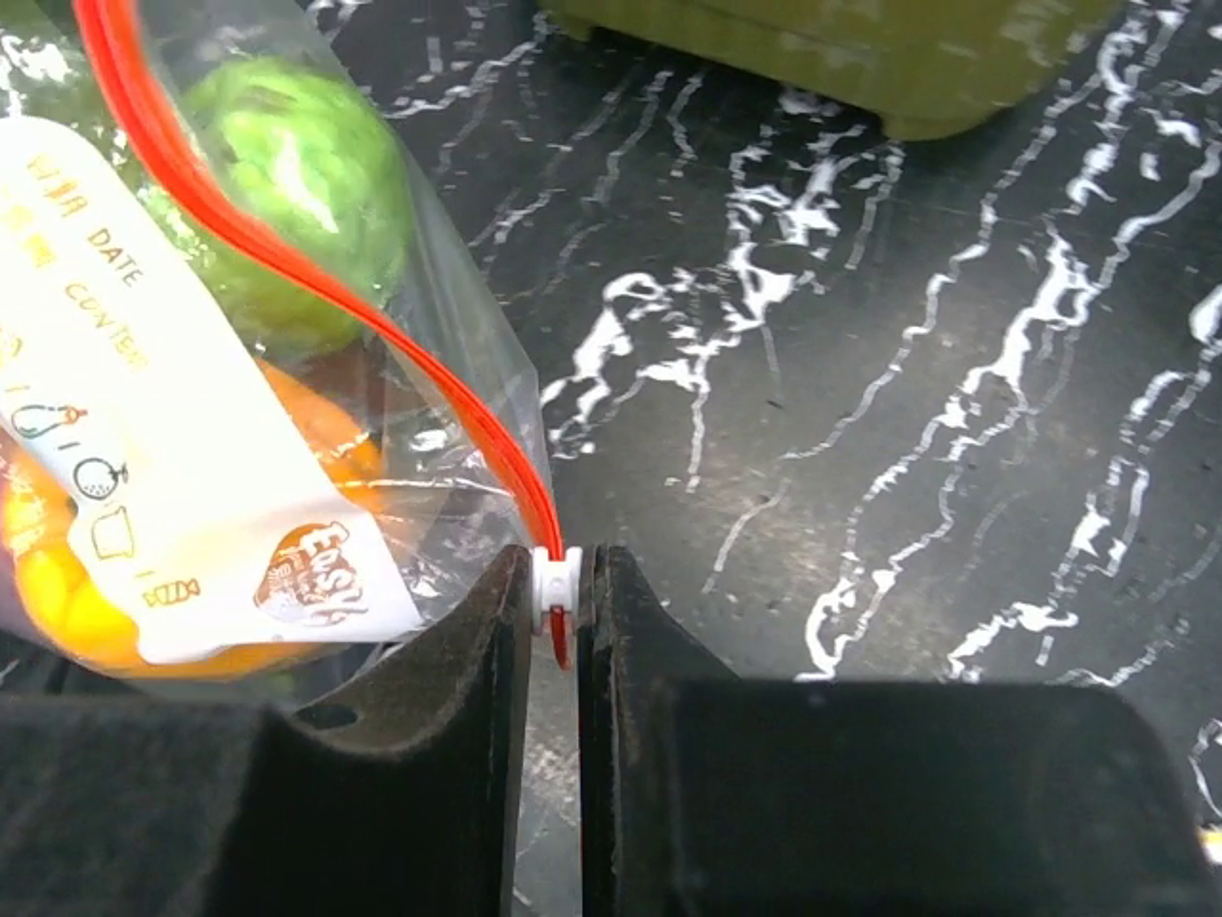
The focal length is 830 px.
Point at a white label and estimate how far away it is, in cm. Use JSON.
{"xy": [226, 545], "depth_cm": 15.8}
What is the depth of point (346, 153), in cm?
19.3
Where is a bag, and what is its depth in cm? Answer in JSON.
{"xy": [209, 381], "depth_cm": 16.1}
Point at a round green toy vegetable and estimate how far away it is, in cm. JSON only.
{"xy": [298, 144], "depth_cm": 18.6}
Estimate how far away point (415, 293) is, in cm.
19.9
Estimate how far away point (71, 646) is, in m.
0.165
